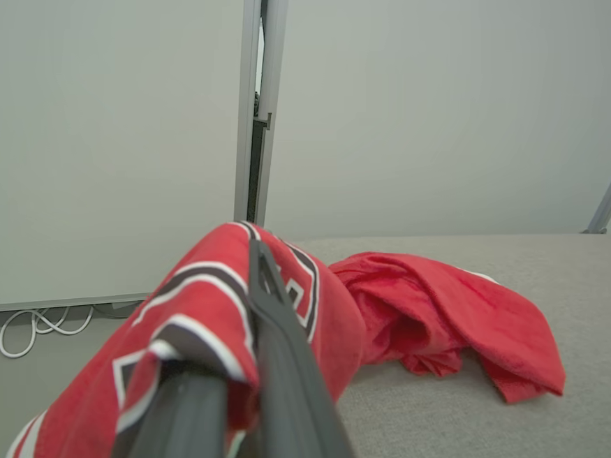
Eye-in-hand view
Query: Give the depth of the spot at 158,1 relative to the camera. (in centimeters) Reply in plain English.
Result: The distance between the lens and the spot at 158,1 is 53 cm.
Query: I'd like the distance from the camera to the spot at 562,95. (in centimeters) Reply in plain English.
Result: The distance from the camera to the spot at 562,95 is 91 cm.
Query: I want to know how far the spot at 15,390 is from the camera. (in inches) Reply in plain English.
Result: Seen from the camera, the spot at 15,390 lies at a depth of 22 in.
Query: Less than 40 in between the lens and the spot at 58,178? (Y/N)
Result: Y
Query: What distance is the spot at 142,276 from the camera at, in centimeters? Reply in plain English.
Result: Seen from the camera, the spot at 142,276 lies at a depth of 74 cm.
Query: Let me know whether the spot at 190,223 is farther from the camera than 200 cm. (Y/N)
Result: N
